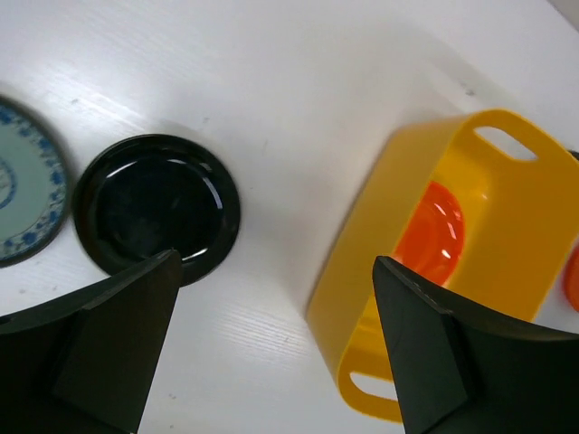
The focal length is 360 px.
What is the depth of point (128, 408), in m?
0.105
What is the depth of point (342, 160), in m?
0.394
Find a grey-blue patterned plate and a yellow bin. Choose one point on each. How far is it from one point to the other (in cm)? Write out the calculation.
Grey-blue patterned plate: pixel (34, 176), depth ~ 30.4 cm
Yellow bin: pixel (519, 207), depth ~ 42.5 cm
Difference in the image plane ~ 49.9 cm
Depth difference = 42.5 - 30.4 = 12.1 cm
Straight-line distance = sqrt(difference in the image plane**2 + depth difference**2) = sqrt(49.9**2 + 12.1**2) = 51.3 cm
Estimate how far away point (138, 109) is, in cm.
32.0
